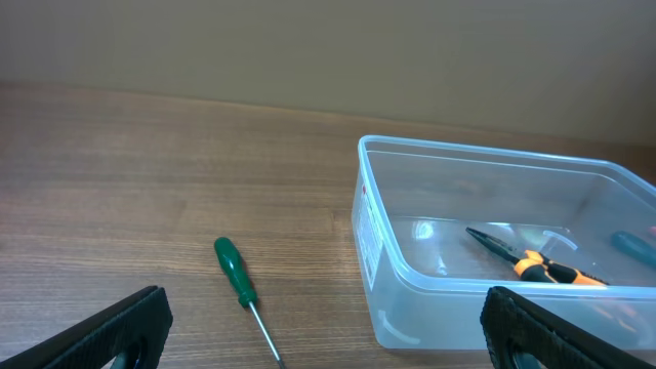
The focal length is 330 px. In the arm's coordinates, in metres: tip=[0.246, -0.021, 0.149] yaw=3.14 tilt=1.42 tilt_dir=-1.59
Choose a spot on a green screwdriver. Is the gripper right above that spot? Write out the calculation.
Green screwdriver: at (231, 260)
Spot straight below the gripper: below the picture
Gap right in the picture ≈ -0.061 m
Gap up in the picture ≈ 0.138 m
Picture right, in the arm's axes = (cos(yaw), sin(yaw)) = (cos(3.14), sin(3.14)) = (-1.000, 0.002)
Picture up, in the arm's axes = (-sin(yaw), cos(yaw)) = (-0.002, -1.000)
Move = gap right · picture right + gap up · picture up = -0.061 · (-1.000, 0.002) + 0.138 · (-0.002, -1.000) = (0.061, -0.138) m
Target = tip + move = (0.246, -0.021) + (0.061, -0.138) = (0.307, -0.159) m
Distance to move = √(0.061² + (-0.138)²) = 0.151 m
Lined up (within 0.02 m)? 0.151 ≥ 0.02, so no
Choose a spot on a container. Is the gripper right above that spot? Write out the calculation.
Container: at (549, 201)
Spot straight below the gripper: below the picture
Gap right in the picture ≈ 0.290 m
Gap up in the picture ≈ 0.259 m
Picture right, in the arm's axes = (cos(yaw), sin(yaw)) = (cos(3.14), sin(3.14)) = (-1.000, 0.002)
Picture up, in the arm's axes = (-sin(yaw), cos(yaw)) = (-0.002, -1.000)
Move = gap right · picture right + gap up · picture up = 0.290 · (-1.000, 0.002) + 0.259 · (-0.002, -1.000) = (-0.291, -0.258) m
Target = tip + move = (0.246, -0.021) + (-0.291, -0.258) = (-0.045, -0.279) m
Distance to move = √((-0.291)² + (-0.258)²) = 0.389 m
Lined up (within 0.02 m)? 0.389 ≥ 0.02, so no
